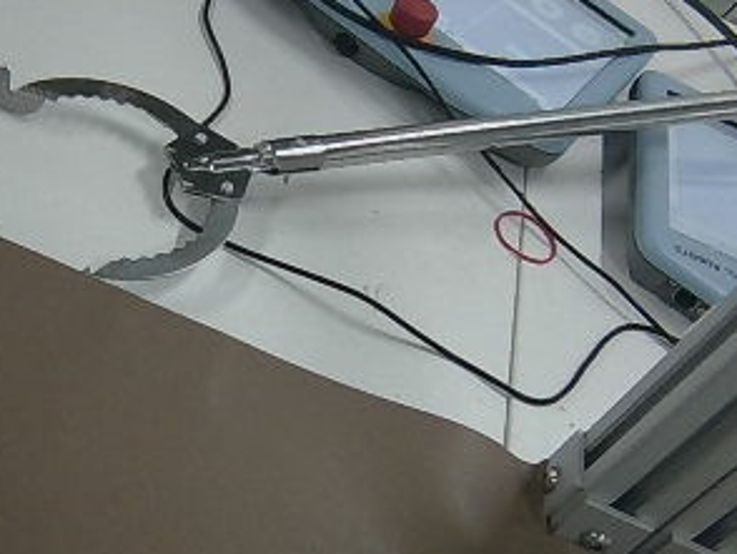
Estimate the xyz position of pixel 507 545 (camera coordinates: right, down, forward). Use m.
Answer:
(0.047, 0.092, 0.400)

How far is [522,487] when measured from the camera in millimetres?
420

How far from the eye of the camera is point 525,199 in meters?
0.747

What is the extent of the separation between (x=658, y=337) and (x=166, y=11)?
352mm

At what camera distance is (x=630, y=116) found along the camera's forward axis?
761 mm

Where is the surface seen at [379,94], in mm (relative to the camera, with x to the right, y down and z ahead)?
(6, -115, 748)

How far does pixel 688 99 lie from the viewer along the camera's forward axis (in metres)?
0.796

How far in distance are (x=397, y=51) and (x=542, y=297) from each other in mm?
178

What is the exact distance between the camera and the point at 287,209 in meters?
0.636

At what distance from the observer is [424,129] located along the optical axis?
2.213ft

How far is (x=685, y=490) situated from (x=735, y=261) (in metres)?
0.388

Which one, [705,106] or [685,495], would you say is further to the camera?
[705,106]

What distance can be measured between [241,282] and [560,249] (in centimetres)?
22.9

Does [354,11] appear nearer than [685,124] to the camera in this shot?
Yes

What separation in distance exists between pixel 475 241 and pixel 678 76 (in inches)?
12.31

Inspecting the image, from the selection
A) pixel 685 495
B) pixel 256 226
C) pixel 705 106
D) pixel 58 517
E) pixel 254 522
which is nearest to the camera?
pixel 58 517

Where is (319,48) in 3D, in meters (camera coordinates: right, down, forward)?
(-0.032, -0.144, 0.752)

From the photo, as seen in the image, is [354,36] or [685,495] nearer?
[685,495]

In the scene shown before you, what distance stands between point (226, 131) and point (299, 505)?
0.326 meters

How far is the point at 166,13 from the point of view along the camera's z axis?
70.5 cm

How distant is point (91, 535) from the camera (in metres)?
0.332

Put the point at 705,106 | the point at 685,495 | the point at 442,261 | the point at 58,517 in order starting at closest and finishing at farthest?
the point at 58,517, the point at 685,495, the point at 442,261, the point at 705,106

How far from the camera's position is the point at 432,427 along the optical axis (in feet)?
1.379
